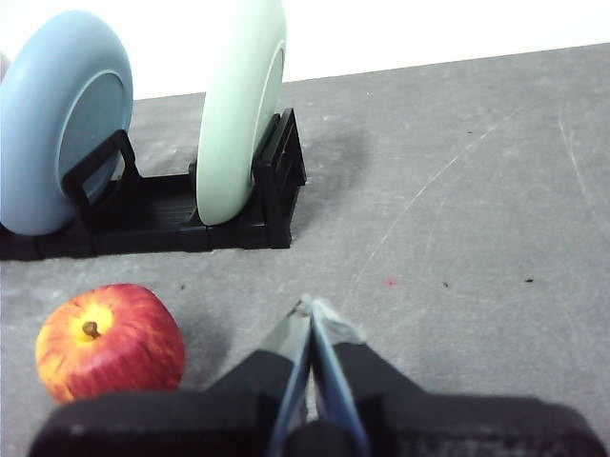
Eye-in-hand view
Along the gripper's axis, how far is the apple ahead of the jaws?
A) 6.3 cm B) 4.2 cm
A) 6.3 cm
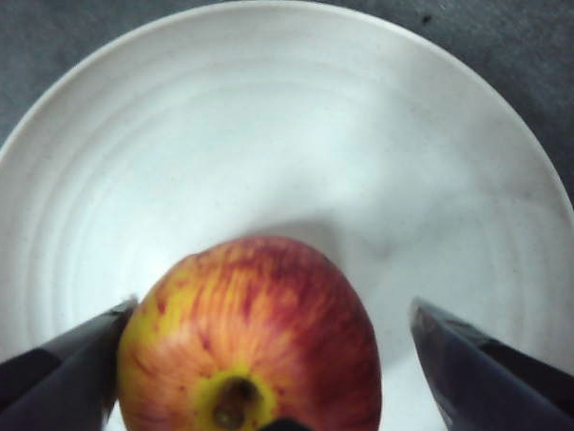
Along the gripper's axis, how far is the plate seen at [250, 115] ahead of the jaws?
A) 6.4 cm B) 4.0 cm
B) 4.0 cm
